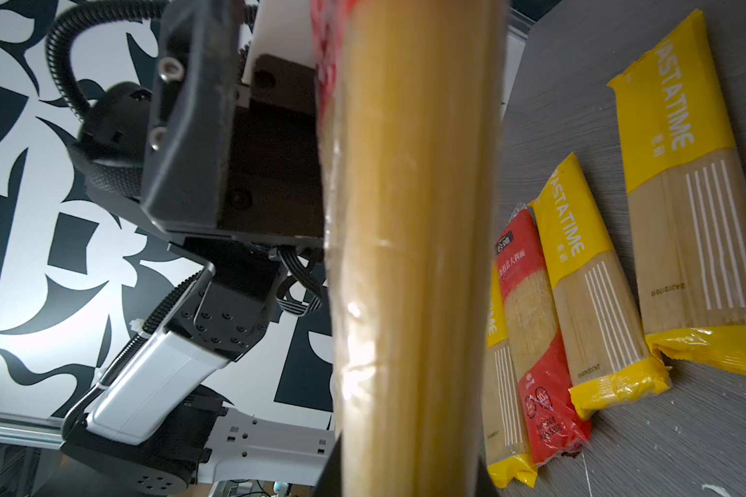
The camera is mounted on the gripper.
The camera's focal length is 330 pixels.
Measure the red-ended spaghetti packet located at (557, 431) for me, longest side. Answer: 28.2 cm
Which is closer to the camera if you compare the outermost yellow packet located at (704, 285) and the barcoded yellow-ended spaghetti packet located at (616, 372)? Answer: the outermost yellow packet
